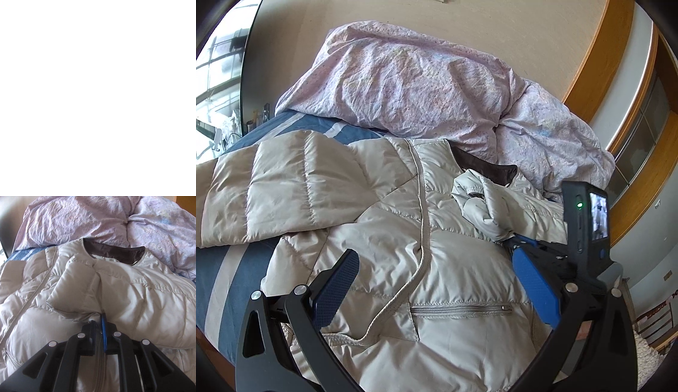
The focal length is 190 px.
How far away from the viewer does the zipped pocket at pixel 461,309 sit? No need to be exact.
Answer:
15 cm.
How far is the brown-lined collar at pixel 484,168 away from the beige quilted puffer jacket at pixel 382,217? No need to be exact.
Answer:
28 cm.
Please tell me the depth of the spot at pixel 481,274 as seen from the camera. No need to be exact.
Answer:
18 cm.
Measure how far the crumpled pink duvet at pixel 413,81 and the zipped pocket at pixel 461,309 are from each other. No need to be exact.
Answer:
43 cm.
quick q: the beige quilted puffer jacket at pixel 382,217 under 40 cm from the cam?
Answer:
Yes.
